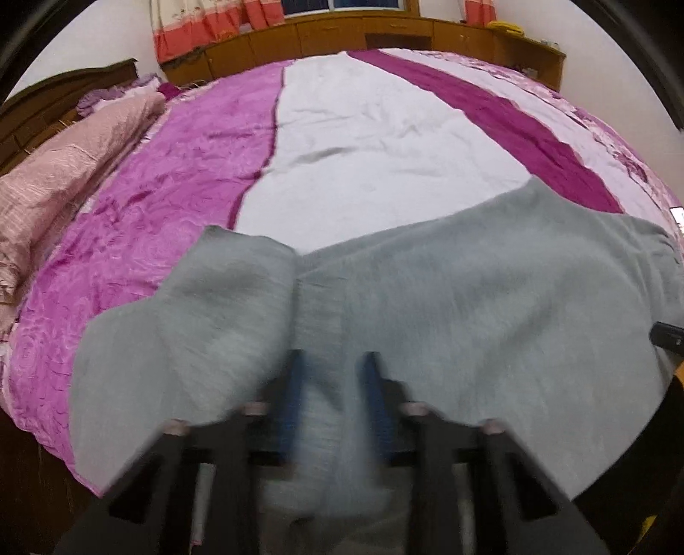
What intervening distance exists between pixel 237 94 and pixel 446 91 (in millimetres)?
541

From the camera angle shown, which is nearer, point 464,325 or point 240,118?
point 464,325

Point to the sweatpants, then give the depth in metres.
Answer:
(470, 299), 0.123 metres

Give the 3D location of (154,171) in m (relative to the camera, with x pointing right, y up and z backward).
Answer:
(-0.291, 0.197, -0.327)

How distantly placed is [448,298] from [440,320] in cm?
1.4

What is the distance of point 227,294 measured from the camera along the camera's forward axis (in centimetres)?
12.3

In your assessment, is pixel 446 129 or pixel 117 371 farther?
pixel 446 129

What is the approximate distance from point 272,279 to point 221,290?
0.088 ft

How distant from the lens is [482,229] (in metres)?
0.15

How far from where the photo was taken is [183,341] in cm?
11.2

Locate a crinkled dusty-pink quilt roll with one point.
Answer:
[63, 178]

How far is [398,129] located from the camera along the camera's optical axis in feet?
0.87

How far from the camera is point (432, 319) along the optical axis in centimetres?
12.1

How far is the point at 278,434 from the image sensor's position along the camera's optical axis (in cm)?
6.3

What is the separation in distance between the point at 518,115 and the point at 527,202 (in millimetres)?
318

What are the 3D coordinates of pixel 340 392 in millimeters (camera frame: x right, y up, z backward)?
(4, -45, -109)

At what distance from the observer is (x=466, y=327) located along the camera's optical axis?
0.12m

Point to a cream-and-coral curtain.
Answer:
(206,26)

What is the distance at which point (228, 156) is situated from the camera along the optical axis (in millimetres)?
302

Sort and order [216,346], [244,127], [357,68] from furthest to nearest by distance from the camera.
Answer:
[357,68] > [244,127] > [216,346]

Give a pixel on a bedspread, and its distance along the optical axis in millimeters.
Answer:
[362,150], 243 millimeters
